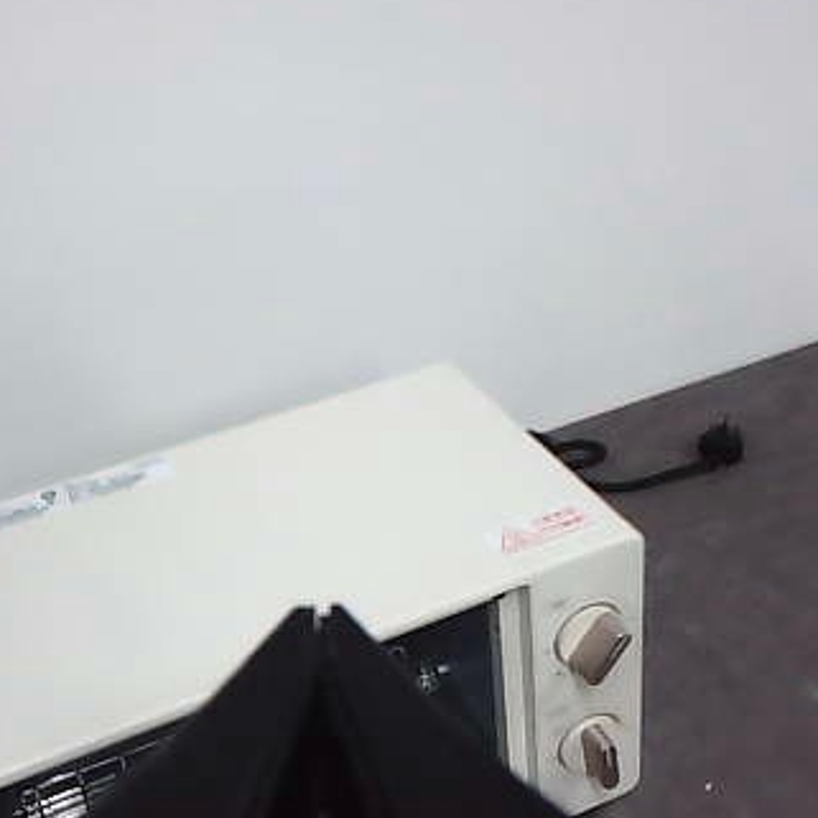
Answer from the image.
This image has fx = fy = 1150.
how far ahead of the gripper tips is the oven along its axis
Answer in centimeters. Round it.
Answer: 38
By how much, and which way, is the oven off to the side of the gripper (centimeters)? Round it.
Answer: left by 3
